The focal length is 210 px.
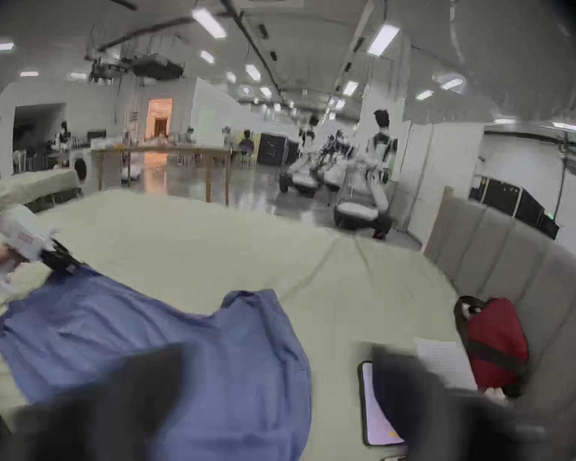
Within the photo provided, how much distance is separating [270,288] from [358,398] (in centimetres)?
31.4

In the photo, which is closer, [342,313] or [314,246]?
[342,313]

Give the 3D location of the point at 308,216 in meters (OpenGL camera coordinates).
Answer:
(0.266, 0.184, -2.789)

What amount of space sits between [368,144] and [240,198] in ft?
6.38

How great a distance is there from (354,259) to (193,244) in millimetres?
557

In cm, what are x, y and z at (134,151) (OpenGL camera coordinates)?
(-154.3, 85.8, -171.0)

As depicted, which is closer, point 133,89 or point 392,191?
point 392,191

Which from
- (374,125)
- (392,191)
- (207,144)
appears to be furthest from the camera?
(374,125)

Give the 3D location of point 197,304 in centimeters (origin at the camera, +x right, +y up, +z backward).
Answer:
(-19.0, -15.1, -39.6)

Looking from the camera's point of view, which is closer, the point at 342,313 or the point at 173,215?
the point at 342,313

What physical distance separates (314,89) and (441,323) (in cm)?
880.6

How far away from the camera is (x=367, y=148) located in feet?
7.12

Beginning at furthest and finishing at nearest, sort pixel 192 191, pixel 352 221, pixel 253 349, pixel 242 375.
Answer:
1. pixel 192 191
2. pixel 352 221
3. pixel 253 349
4. pixel 242 375

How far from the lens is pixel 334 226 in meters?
2.61

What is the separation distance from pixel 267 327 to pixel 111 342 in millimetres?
290

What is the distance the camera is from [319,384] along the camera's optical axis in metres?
0.28

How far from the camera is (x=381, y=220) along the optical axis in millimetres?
2252

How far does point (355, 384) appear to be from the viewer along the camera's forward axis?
0.932 feet

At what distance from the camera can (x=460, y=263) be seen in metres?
0.64

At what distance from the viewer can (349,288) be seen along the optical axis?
0.56m

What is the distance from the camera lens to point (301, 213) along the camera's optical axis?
2861 millimetres

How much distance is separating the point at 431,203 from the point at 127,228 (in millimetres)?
3156

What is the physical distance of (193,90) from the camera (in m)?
5.49
